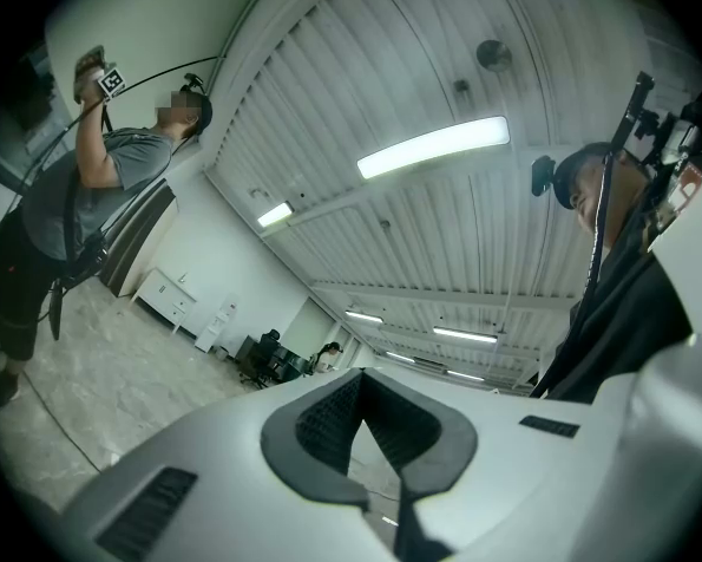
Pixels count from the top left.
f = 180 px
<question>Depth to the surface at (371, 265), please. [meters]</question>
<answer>Roughly 3.164 meters.</answer>
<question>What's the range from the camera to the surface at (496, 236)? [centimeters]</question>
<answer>Roughly 158.1 centimeters.</answer>
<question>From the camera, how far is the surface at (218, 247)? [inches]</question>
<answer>Roughly 136.1 inches.</answer>
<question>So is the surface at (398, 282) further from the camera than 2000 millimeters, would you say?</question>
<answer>Yes.</answer>
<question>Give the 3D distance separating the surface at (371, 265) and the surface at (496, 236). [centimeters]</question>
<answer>Roughly 201.5 centimeters.</answer>
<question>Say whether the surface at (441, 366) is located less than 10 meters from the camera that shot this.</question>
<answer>Yes.</answer>
